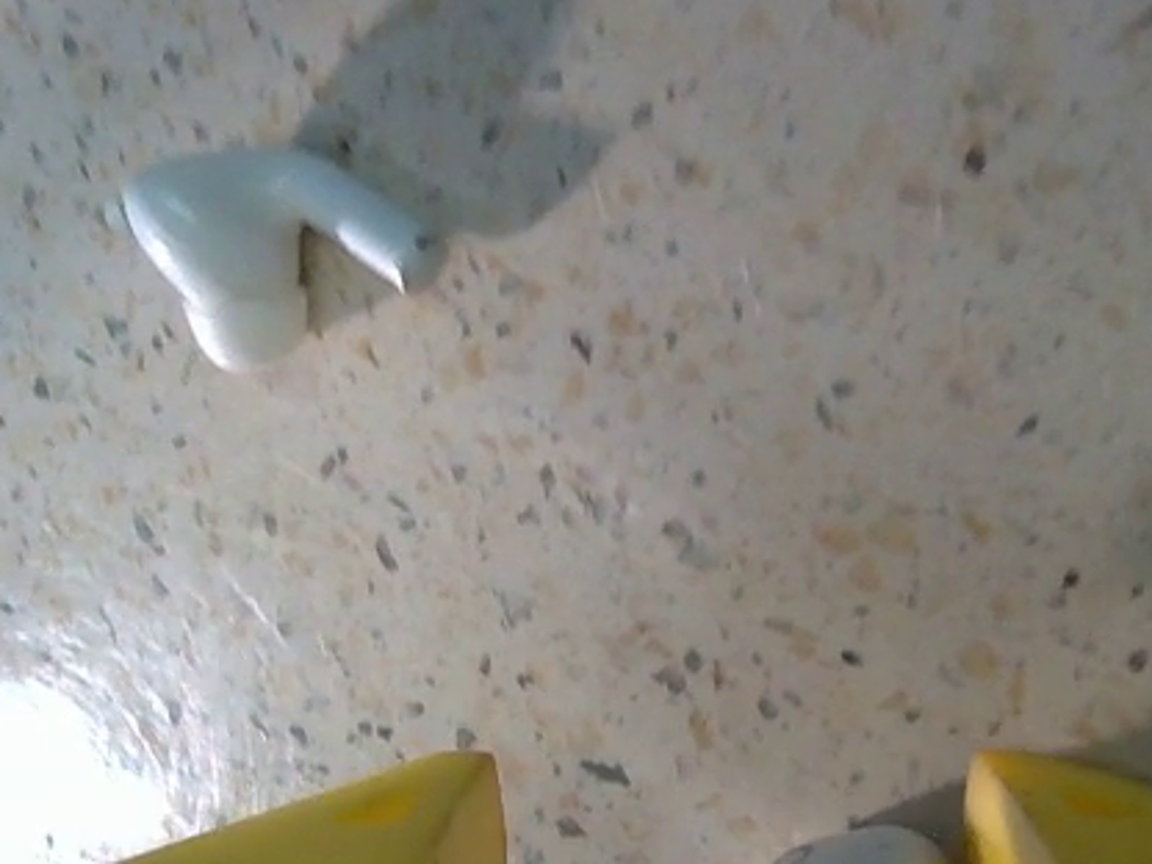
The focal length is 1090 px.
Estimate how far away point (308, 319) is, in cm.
11.8
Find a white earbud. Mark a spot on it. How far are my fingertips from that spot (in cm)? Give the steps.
Where the fingertips would meet: pixel (731, 807), depth: about 9.3 cm
White earbud: pixel (217, 220), depth: about 10.6 cm
Ahead = object depth - fingertip depth = 10.6 - 9.3 = 1.3 cm
Right of the fingertips: about -5.0 cm
Down from the fingertips: about -5.3 cm
Straight-line distance = sqrt(ahead^2 + right^2 + down^2) = sqrt(1.3^2 + (-5.0)^2 + (-5.3)^2) = 7.4 cm
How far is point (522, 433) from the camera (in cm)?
11.0
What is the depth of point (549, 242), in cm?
10.4
